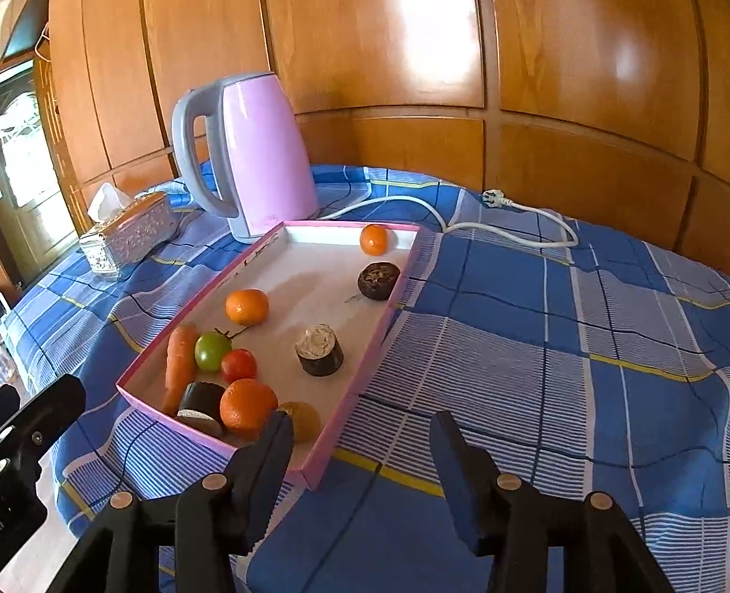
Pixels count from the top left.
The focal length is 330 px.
what depth is point column 340, row 286 at
In m, please. Use a full sentence. -> Along the camera's viewing axis, point column 340, row 286 is 0.335 m out.
What is the distance between the camera and point column 472, row 281? In m, please. Use a full sentence. -> Point column 472, row 281 has a depth from the camera of 0.333 m.
What's the distance from my viewpoint to point column 272, row 475? In m, please. Use a full sentence. -> From where the picture was taken, point column 272, row 475 is about 0.082 m away.
Looking at this photo, what's the depth of point column 564, row 293? In m, please. Use a full sentence. -> The range from the camera to point column 564, row 293 is 0.313 m.
closer to camera: point column 443, row 329 or point column 367, row 153? Use a full sentence. -> Comparing point column 443, row 329 with point column 367, row 153, the nearer to the camera is point column 443, row 329.
At what distance from the camera does point column 534, row 479 appear? In m, please. Use a full sentence. -> Point column 534, row 479 has a depth from the camera of 0.160 m.
Give the 3D distance separating point column 472, row 281 and point column 340, row 286. In m, please. Use a full sentence. -> As the crow flies, point column 472, row 281 to point column 340, row 286 is 0.138 m.
